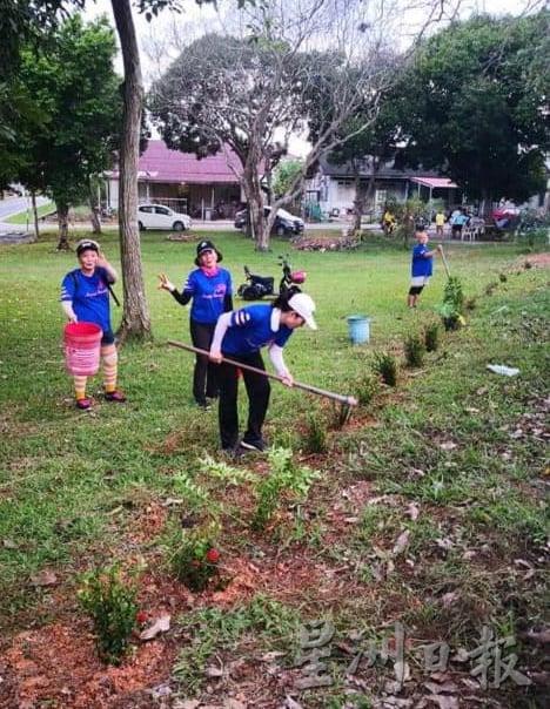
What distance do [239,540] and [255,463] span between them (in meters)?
1.13

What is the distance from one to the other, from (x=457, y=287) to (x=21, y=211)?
44.5 metres

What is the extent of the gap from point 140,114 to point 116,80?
63.6ft

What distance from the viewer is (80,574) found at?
351 cm

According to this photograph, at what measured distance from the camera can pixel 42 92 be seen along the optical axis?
75.9ft

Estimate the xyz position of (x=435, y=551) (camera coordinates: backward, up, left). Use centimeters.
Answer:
(-362, -109, -89)

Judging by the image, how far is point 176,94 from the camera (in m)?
26.9

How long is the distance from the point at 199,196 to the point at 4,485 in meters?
43.3

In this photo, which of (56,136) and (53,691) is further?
(56,136)

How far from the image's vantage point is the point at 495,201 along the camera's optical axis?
31438mm

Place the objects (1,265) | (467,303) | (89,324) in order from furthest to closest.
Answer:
1. (1,265)
2. (467,303)
3. (89,324)

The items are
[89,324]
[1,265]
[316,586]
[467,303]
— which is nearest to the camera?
[316,586]

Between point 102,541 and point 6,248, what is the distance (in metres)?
25.6

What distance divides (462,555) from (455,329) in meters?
5.90

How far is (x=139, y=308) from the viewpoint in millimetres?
8789

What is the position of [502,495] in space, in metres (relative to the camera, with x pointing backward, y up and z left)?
(-4.10, -0.89, -1.43)

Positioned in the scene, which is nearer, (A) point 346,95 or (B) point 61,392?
(B) point 61,392

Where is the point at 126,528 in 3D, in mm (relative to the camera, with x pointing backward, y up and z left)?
(-3998, -1066, 908)

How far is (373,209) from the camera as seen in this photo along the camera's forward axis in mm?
40375

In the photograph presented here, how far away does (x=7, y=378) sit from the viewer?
7.55 meters

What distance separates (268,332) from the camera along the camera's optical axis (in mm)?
4664

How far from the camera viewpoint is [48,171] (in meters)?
24.4

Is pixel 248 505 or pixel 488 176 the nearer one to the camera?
pixel 248 505
